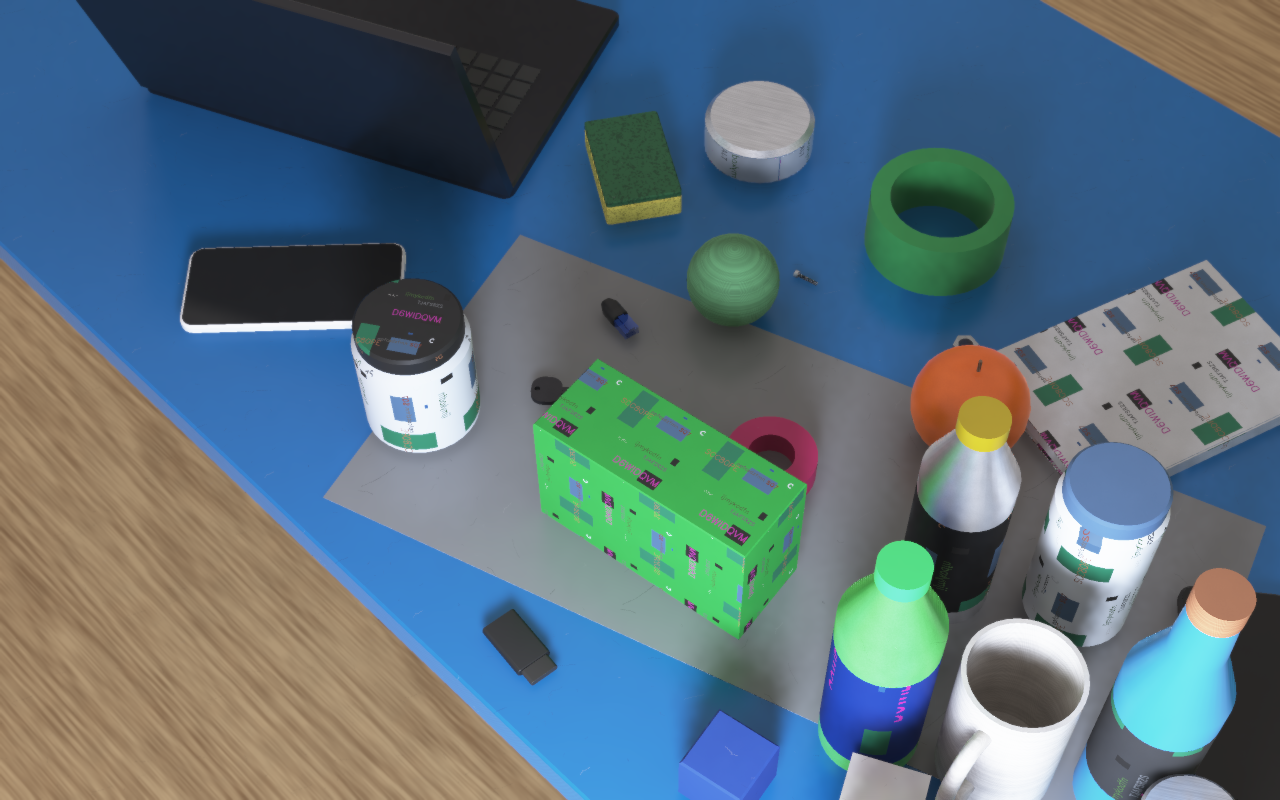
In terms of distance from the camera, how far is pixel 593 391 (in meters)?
1.08

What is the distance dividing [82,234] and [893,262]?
61.2 cm

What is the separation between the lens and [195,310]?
124.9 centimetres

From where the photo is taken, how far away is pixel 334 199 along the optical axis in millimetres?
1325

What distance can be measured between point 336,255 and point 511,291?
0.443 ft

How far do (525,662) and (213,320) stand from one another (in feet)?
1.20

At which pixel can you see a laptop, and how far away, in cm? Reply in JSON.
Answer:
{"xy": [375, 73], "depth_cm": 119.6}

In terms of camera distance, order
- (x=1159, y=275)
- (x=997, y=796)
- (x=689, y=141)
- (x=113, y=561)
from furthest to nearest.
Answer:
(x=113, y=561)
(x=689, y=141)
(x=1159, y=275)
(x=997, y=796)

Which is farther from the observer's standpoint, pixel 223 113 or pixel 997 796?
pixel 223 113

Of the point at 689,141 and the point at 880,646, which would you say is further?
the point at 689,141

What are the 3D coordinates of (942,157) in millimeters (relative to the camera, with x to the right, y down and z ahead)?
(226, -181, 1279)

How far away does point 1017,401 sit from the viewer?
112.6 centimetres

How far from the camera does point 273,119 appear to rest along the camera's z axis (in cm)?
134.9

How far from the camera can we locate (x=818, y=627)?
1.10 m

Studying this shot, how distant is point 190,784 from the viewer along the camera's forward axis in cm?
204.5

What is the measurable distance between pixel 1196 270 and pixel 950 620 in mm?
354

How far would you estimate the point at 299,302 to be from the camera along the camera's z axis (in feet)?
4.11

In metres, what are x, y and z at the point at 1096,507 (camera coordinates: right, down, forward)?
(0.262, 0.062, 0.982)

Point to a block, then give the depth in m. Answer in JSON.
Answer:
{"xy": [728, 762], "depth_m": 0.997}
